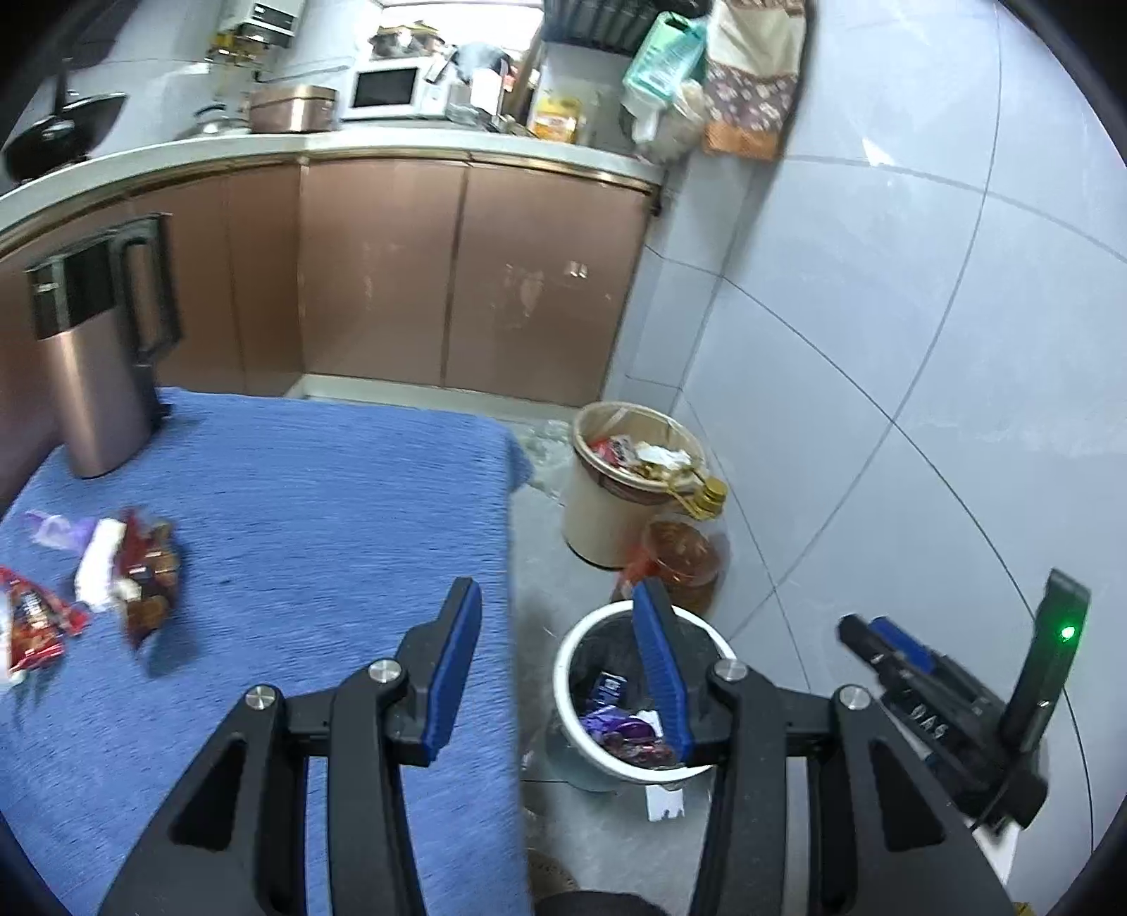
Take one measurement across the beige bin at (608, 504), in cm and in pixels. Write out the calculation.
Actual size: about 20.5 cm
Opposite edges: (572, 438), (657, 513)
Size in the image = sqrt((657 - 572)^2 + (513 - 438)^2) = 113 px
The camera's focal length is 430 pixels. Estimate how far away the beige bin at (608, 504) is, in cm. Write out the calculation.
Depth = focal length * actual size / size in the image = 430 * 20.5 / 113 = 78.0 cm
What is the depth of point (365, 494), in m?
0.34
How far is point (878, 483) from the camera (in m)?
0.39
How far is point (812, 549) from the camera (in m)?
0.49
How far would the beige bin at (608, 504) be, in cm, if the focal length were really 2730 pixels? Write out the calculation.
Depth = focal length * actual size / size in the image = 2730 * 20.5 / 113 = 495.3 cm
